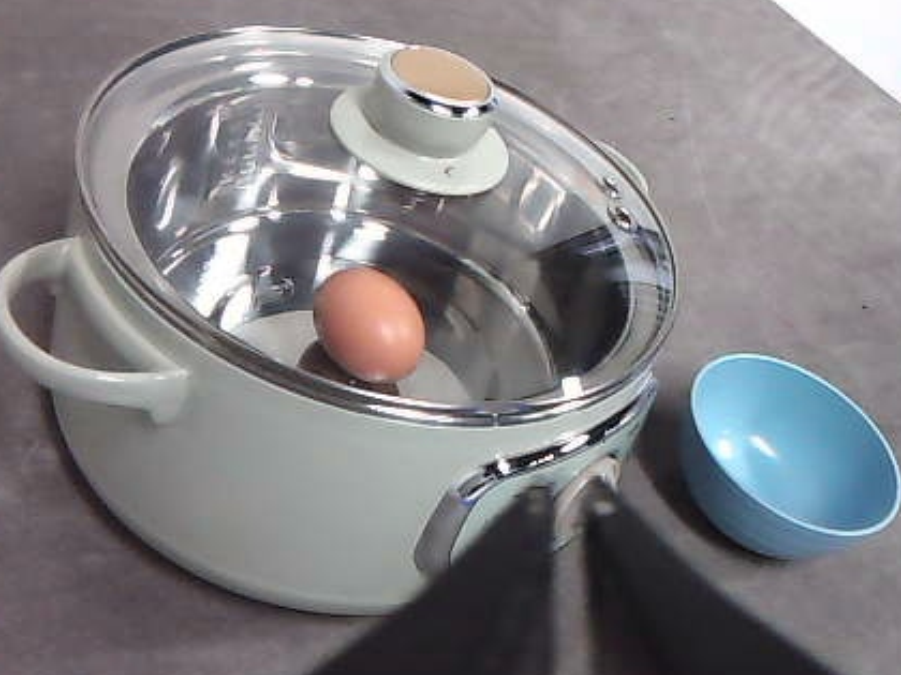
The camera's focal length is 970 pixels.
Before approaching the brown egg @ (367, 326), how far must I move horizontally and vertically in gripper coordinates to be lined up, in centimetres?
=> The alignment correction needed for the brown egg @ (367, 326) in the gripper frame is 8.4 centimetres left and 7.6 centimetres down.
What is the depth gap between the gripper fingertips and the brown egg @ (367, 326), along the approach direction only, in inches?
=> Depth-wise, along the approach, the brown egg @ (367, 326) lies in front of the fingers by 10.4 inches.
